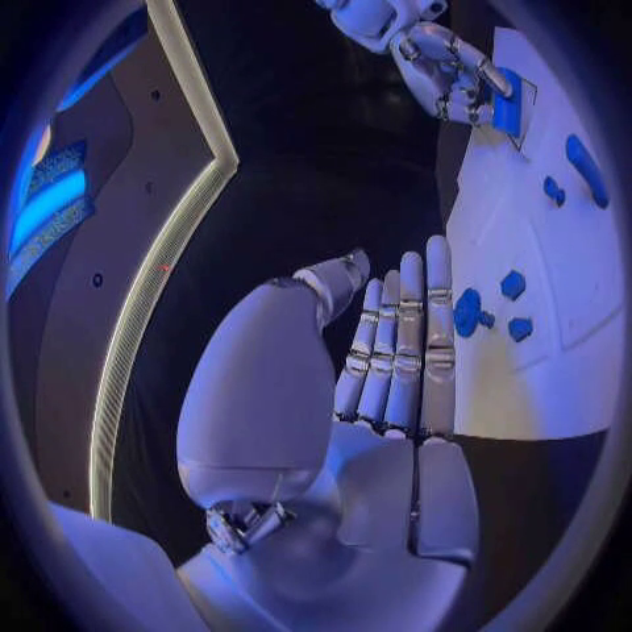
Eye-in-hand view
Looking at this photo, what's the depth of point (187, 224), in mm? Approximately 957 mm.
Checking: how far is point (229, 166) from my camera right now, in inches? Point (229, 166) sits about 45.1 in away.
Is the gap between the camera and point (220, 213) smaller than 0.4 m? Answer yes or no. No
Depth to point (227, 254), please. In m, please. Its depth is about 0.788 m.
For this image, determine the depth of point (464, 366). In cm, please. It's about 20.2 cm away.
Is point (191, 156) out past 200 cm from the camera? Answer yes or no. No
